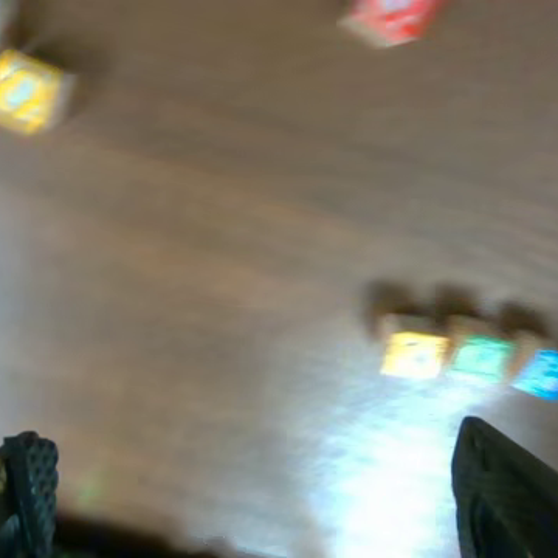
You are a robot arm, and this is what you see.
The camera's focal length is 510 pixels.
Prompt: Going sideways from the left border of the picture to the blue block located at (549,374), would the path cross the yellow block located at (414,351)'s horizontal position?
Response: yes

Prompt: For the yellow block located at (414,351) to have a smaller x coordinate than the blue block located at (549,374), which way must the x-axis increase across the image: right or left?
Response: right

